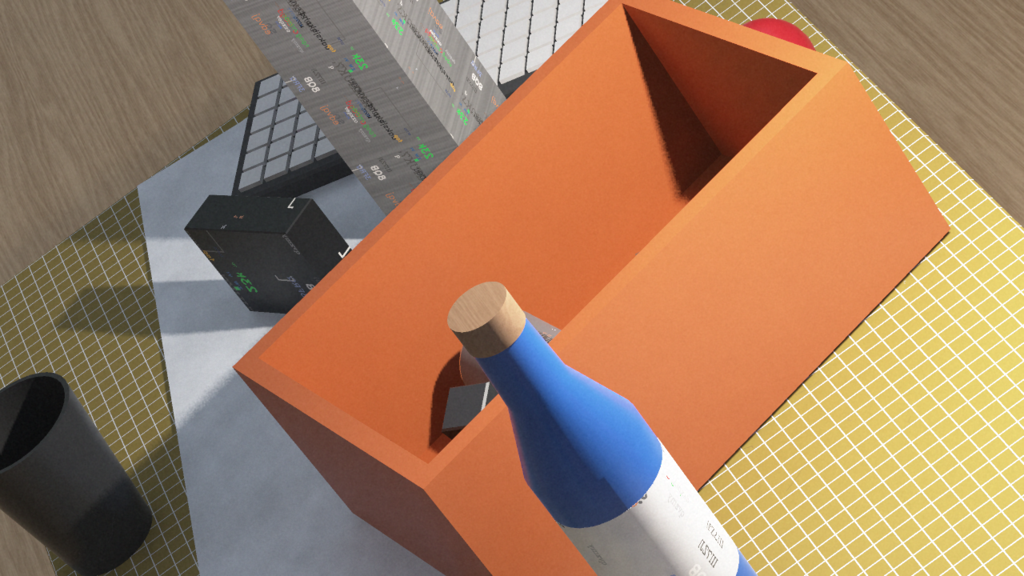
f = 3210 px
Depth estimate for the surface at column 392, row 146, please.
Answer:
6.1 ft
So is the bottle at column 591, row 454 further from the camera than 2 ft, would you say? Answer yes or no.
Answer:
yes
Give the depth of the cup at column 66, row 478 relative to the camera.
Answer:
5.9 ft
